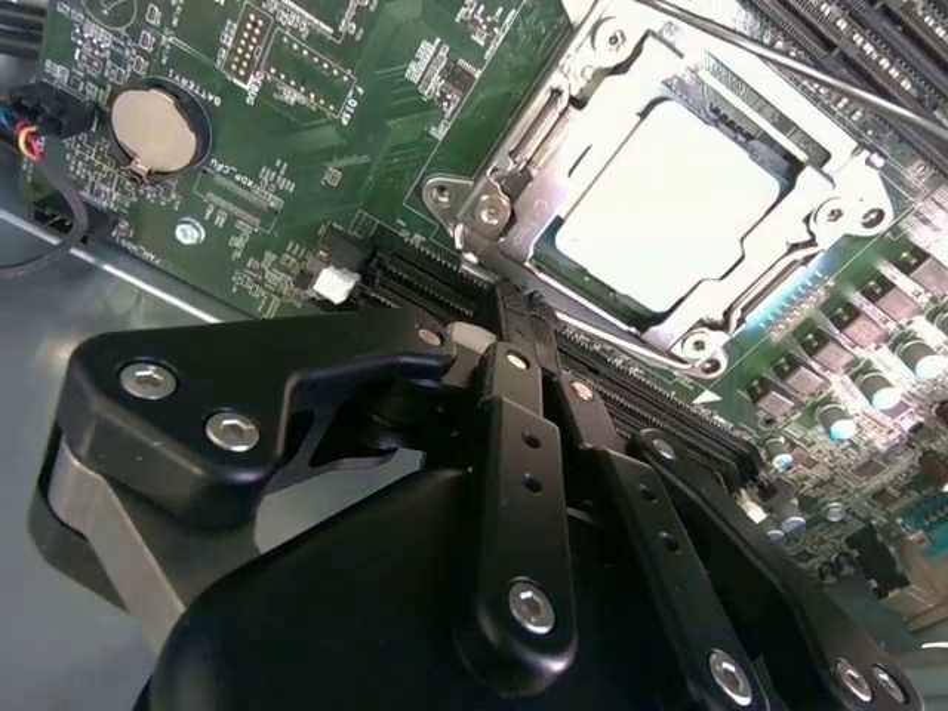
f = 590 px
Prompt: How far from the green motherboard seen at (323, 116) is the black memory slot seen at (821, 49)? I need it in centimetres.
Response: 11.2

